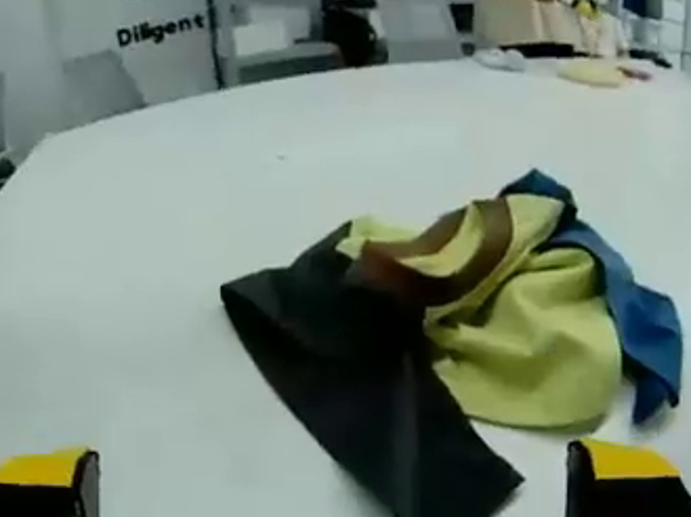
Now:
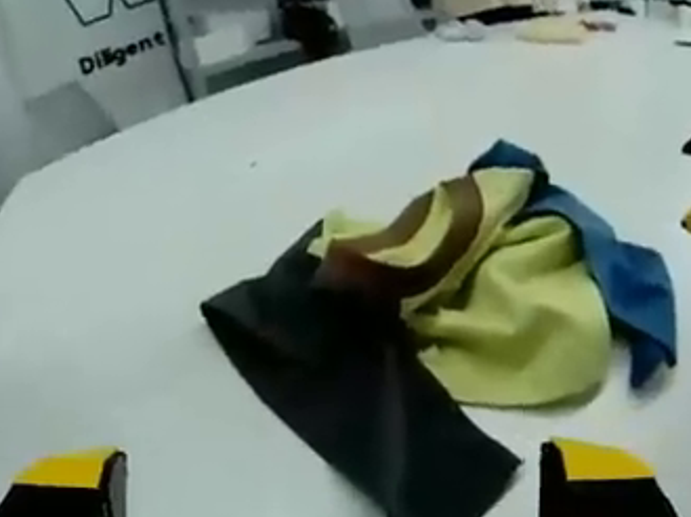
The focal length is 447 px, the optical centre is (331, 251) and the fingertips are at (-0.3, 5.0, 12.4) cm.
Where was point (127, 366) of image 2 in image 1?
[134, 340]
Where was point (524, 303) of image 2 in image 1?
[543, 328]
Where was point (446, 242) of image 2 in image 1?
[476, 258]
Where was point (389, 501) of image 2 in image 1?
[396, 503]
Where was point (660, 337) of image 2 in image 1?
[666, 377]
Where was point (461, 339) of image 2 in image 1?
[477, 355]
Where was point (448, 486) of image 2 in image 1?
[451, 497]
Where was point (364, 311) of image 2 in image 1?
[395, 314]
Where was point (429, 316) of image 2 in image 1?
[449, 329]
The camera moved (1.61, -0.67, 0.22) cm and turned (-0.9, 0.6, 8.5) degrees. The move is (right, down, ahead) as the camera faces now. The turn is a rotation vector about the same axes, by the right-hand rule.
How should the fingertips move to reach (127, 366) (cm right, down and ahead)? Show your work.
In image 1: (134, 340)
Lens distortion: too large to triangulate
Depth ≈ 29.8 cm
Right of the camera ≈ -15.1 cm
Down from the camera ≈ 8.5 cm
From the fingertips = (right, down, depth) - fingertips = (-15.1, 8.5, 29.8) - (-0.3, 5.0, 12.4) = (-14.8, 3.5, 17.4) cm
Between the fingers? no
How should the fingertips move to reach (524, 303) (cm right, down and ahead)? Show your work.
In image 1: (543, 328)
Lens distortion: too large to triangulate
Depth ≈ 22.7 cm
Right of the camera ≈ 10.5 cm
Down from the camera ≈ 2.8 cm
From the fingertips = (right, down, depth) - fingertips = (10.5, 2.8, 22.7) - (-0.3, 5.0, 12.4) = (10.8, -2.2, 10.3) cm
Between the fingers? no
